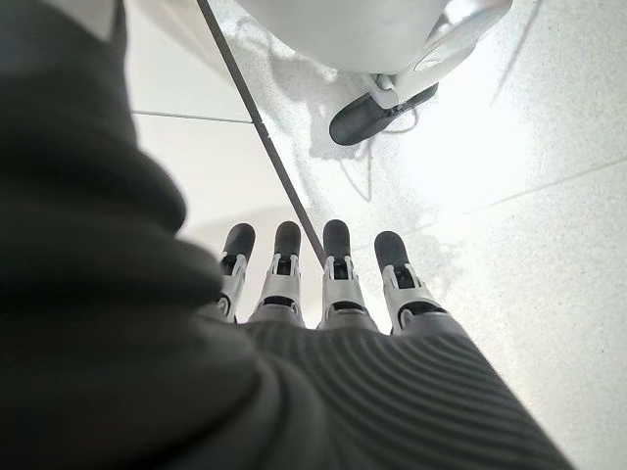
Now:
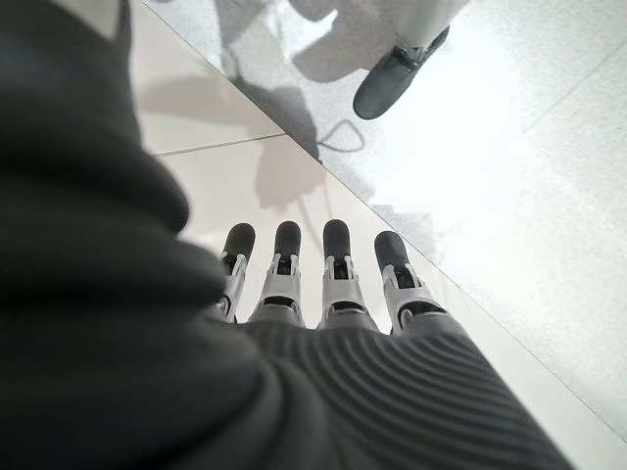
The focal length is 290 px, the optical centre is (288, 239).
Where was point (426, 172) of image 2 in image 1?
[368, 213]
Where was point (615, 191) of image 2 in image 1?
[517, 297]
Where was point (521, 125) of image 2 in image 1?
[462, 207]
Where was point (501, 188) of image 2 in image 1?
[423, 253]
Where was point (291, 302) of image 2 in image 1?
on the gripper
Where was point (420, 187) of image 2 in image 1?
[358, 224]
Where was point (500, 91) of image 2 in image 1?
[456, 169]
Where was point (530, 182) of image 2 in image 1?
[449, 259]
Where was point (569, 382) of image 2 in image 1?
hidden
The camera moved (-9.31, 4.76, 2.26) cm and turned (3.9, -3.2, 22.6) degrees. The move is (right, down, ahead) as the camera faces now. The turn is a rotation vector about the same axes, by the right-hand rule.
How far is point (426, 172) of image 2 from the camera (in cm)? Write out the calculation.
In image 1: (368, 213)
Lens distortion: small
With the camera's turn undone = (368, 213) rotated by (-3.9, 3.2, -22.6) degrees = (372, 200)
Disparity in x = 372 - 426 = -54 px
Pixels from centre = 372 - 288 = 84 px
Depth = (focal length × move right - pixels from centre × move ahead) / disparity = (290 × (-9.31) - 84 × 2.26) / (-54) = (-2699.9 - 189.84) / (-54) = -2889.74 / (-54) = 53.5 cm
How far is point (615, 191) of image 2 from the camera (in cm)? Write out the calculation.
In image 1: (517, 297)
Lens distortion: too large to triangulate
Depth ≈ 47.6 cm
